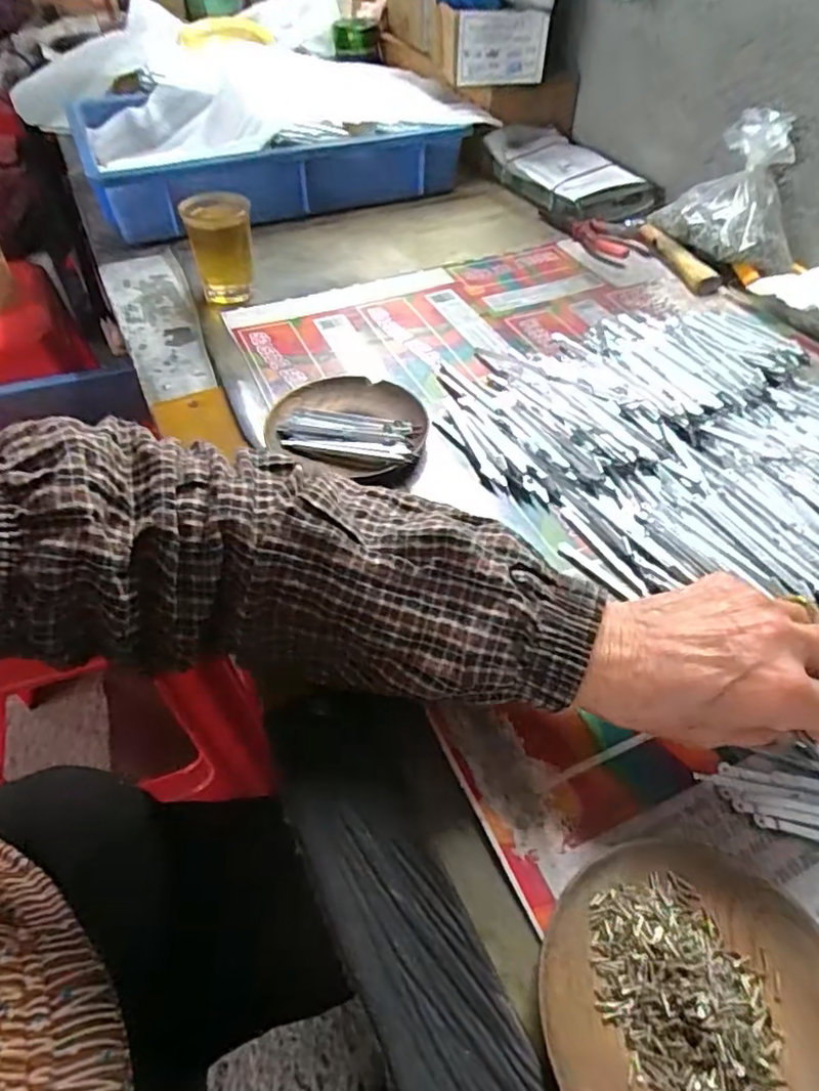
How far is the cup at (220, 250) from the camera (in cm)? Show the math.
Opposite edges: (214, 192), (220, 308)
Physical size ≈ 11.0 cm
Apparent size = √((220 - 214)² + (308 - 192)²) = 116 px
Focal length ≈ 640 px
Distance = focal length · physical size / apparent size = 640 · 11.0 / 116 = 60.7 cm
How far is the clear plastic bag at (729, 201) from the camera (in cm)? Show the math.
Opposite edges: (763, 107), (763, 275)
Physical size ≈ 16.2 cm
Apparent size = 275 - 107 = 168 px
Distance = focal length · physical size / apparent size = 640 · 16.2 / 168 = 61.7 cm
